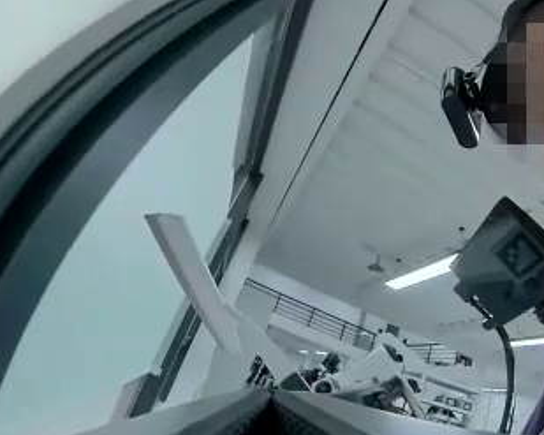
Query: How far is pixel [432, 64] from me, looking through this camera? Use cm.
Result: It's 136.4 cm away.
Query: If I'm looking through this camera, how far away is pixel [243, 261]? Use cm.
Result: The depth is 298.9 cm.
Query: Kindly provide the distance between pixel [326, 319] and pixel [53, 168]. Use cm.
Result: approx 486.1 cm
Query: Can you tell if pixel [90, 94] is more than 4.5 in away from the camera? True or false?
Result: True
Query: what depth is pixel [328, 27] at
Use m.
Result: Close to 1.240 m.
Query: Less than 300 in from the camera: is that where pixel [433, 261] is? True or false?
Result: True
